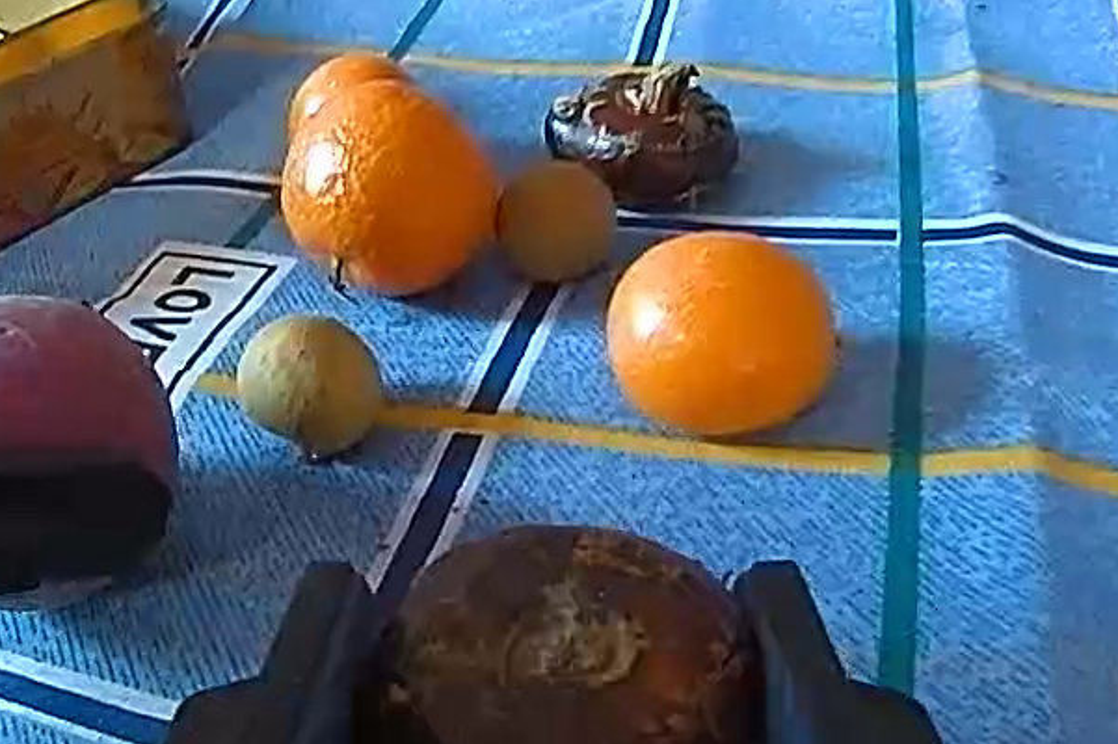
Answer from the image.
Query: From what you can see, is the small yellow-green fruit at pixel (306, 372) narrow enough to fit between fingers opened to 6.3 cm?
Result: yes
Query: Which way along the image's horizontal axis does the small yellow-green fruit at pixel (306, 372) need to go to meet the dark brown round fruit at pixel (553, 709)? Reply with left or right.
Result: right
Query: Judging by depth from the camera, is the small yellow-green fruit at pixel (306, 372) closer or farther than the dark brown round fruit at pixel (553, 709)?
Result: farther
